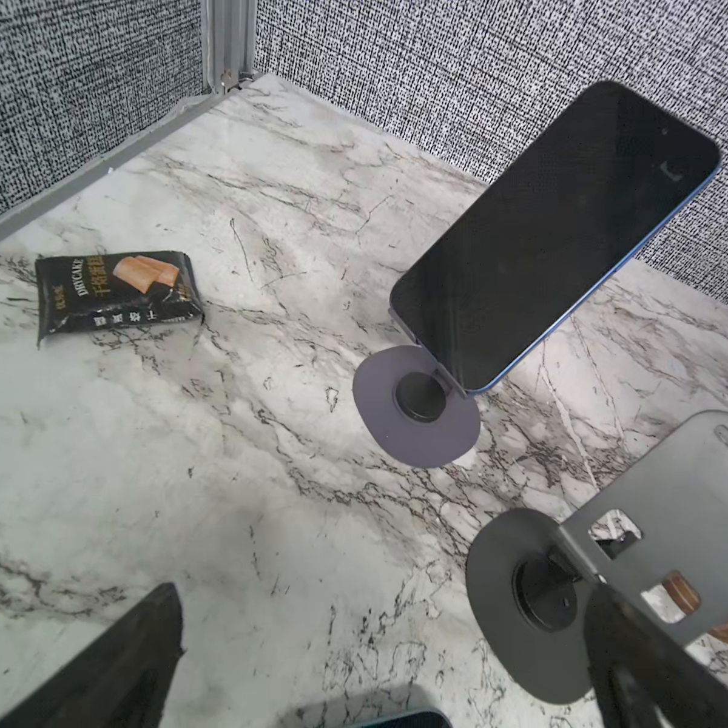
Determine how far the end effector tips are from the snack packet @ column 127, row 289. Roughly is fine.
20 cm.
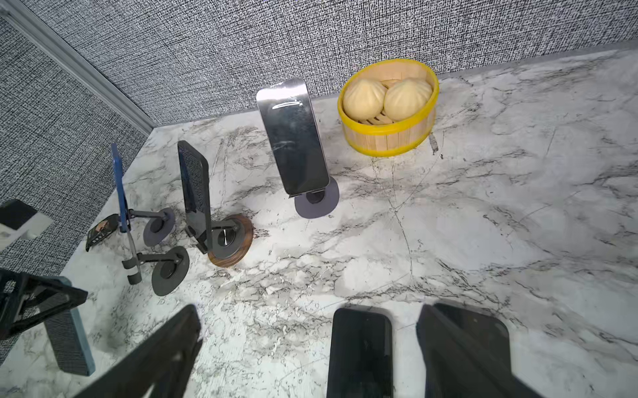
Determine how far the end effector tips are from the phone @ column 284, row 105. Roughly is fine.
27 cm.
